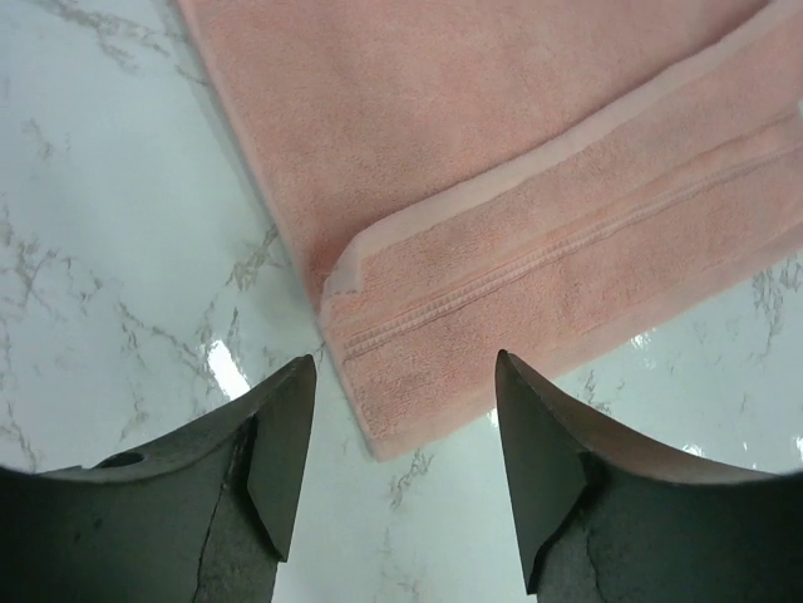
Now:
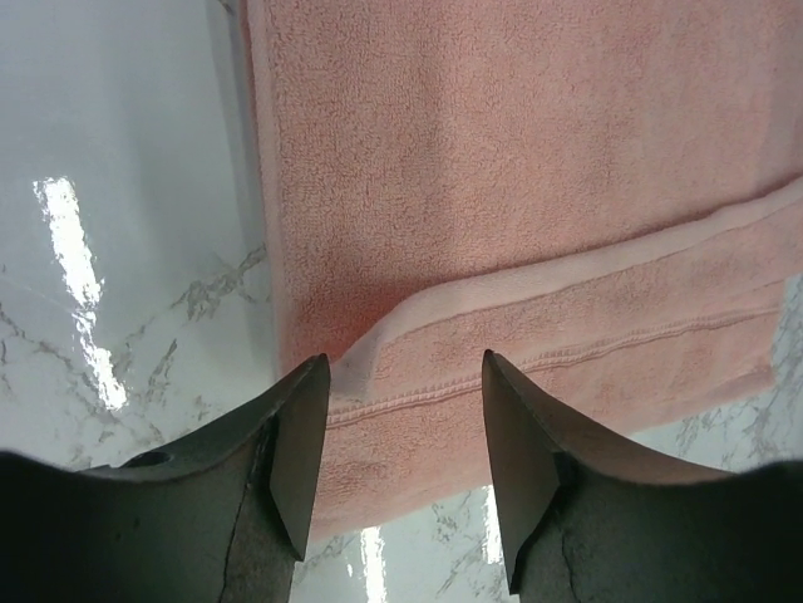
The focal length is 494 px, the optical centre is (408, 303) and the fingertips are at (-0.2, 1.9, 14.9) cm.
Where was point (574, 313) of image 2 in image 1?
[541, 197]
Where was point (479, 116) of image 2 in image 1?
[393, 79]
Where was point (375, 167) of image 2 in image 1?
[327, 140]
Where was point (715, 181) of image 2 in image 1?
[643, 50]
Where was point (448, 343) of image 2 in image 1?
[433, 249]
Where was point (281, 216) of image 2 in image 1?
[273, 195]
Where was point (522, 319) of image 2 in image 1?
[492, 214]
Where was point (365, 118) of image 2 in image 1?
[307, 111]
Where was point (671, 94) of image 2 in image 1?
[555, 3]
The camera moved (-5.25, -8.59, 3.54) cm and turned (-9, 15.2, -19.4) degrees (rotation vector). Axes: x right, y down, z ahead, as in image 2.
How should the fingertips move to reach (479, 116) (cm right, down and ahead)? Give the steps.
Same point in image 1: (393, 79)
Lens distortion: small
With the camera's turn undone = (393, 79) rotated by (9, -15.2, 19.4) degrees = (353, -43)
Disparity in y = -43 - 116 = -159 px
Pixels from centre = -43 - 303 = -346 px
Depth = (focal length * move down - pixels from centre * move ahead) / disparity = (494 * (-8.59) - (-346) * 3.54) / (-159) = (-4243.46 - (-1224.84)) / (-159) = -3018.62 / (-159) = 19.0 cm
Right of the camera = (x - centre x) * depth / focal length = (479 - 408) * 19.0 / 494 = 2.7 cm
Down from the camera = (y - centre y) * depth / focal length = (116 - 303) * 19.0 / 494 = -7.2 cm
Offset = (right, down, depth) - fingertips = (2.7, -7.2, 19.0) - (-0.2, 1.9, 14.9) = (2.9, -9.1, 4.1) cm
Between the fingers? no
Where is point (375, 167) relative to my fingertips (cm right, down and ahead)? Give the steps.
Same point in image 1: (327, 140)
Lens distortion: small
With the camera's turn undone = (327, 140) rotated by (9, -15.2, 19.4) degrees = (258, -11)
Disparity in y = -11 - 167 = -178 px
Pixels from centre = -11 - 303 = -314 px
Depth = (focal length * move down - pixels from centre * move ahead) / disparity = (494 * (-8.59) - (-314) * 3.54) / (-178) = (-4243.46 - (-1111.56)) / (-178) = -3131.9 / (-178) = 17.6 cm
Right of the camera = (x - centre x) * depth / focal length = (375 - 408) * 17.6 / 494 = -1.2 cm
Down from the camera = (y - centre y) * depth / focal length = (167 - 303) * 17.6 / 494 = -4.8 cm
Offset = (right, down, depth) - fingertips = (-1.2, -4.8, 17.6) - (-0.2, 1.9, 14.9) = (-1.0, -6.7, 2.7) cm
Between the fingers? no
